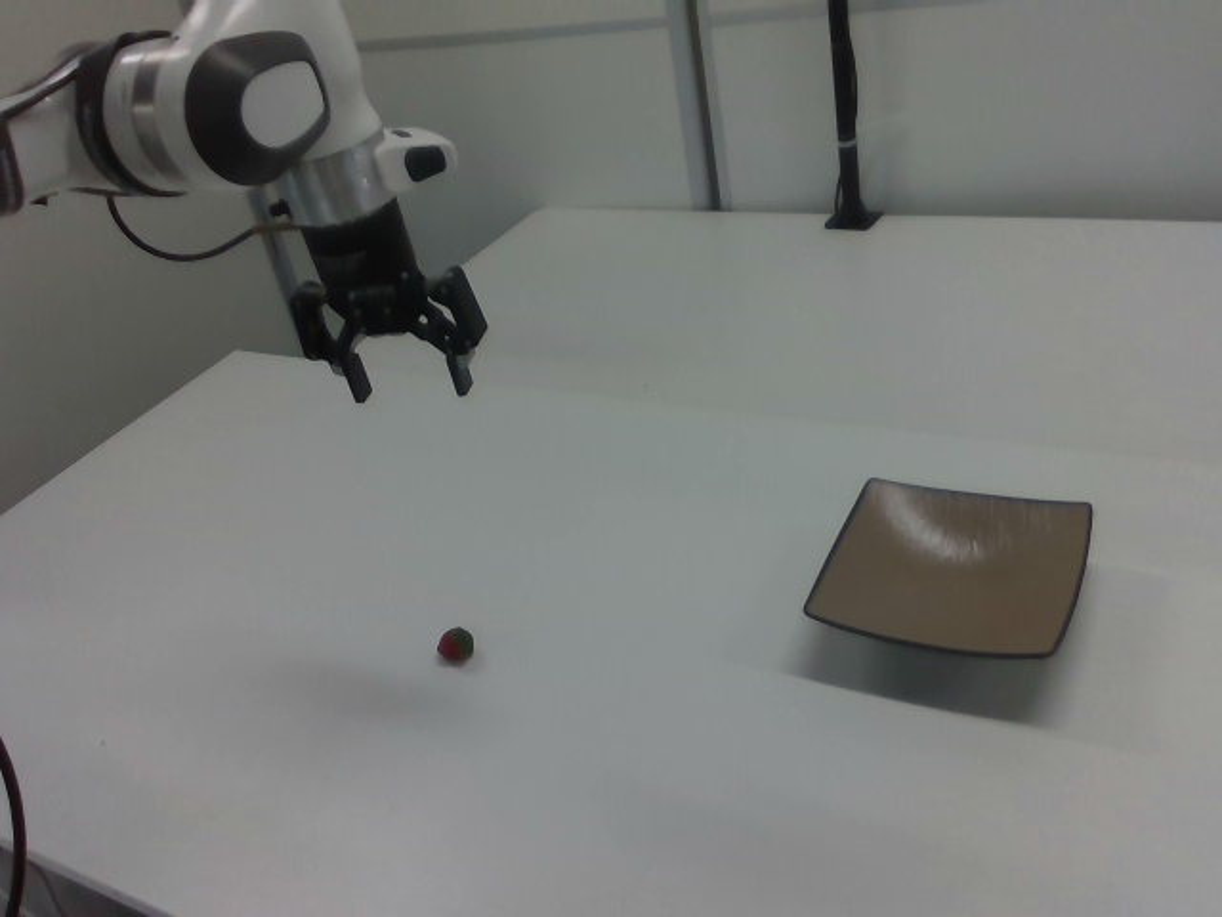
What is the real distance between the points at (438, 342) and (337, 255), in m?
0.106
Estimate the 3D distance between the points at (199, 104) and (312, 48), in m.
0.104
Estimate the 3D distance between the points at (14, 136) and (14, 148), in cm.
0.7
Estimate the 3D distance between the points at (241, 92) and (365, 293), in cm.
21.7
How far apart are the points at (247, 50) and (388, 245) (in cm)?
18.0
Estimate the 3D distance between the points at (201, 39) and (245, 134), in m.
0.066
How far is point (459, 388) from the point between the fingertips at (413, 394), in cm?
4.9
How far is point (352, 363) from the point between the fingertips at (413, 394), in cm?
5.5
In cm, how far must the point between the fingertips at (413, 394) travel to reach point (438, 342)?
6.9
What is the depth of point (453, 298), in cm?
88.3
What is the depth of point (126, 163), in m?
0.741
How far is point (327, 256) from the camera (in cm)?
85.6
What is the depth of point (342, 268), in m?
0.857
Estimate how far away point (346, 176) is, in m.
0.815
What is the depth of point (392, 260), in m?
0.866
